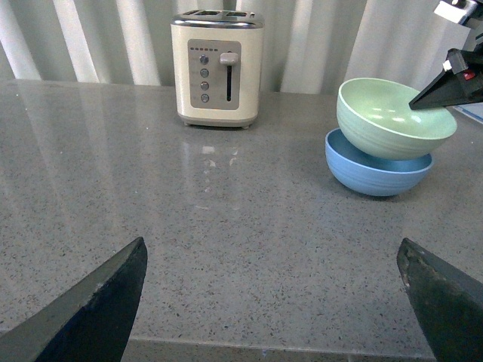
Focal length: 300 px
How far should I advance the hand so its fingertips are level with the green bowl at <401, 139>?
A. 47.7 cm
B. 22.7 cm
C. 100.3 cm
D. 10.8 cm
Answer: B. 22.7 cm
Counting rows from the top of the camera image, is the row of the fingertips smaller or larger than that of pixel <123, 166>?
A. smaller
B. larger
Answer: B. larger
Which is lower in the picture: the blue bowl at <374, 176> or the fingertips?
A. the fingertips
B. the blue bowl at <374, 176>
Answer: A. the fingertips
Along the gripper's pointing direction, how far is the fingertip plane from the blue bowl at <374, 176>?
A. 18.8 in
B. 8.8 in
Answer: B. 8.8 in
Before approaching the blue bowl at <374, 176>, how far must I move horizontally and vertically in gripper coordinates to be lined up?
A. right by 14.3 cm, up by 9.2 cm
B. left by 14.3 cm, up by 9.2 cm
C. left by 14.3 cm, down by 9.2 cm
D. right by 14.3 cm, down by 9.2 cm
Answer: D. right by 14.3 cm, down by 9.2 cm
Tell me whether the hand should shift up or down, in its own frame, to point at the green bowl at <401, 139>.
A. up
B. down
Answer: B. down
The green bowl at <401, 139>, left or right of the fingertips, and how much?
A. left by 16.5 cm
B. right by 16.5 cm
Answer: B. right by 16.5 cm
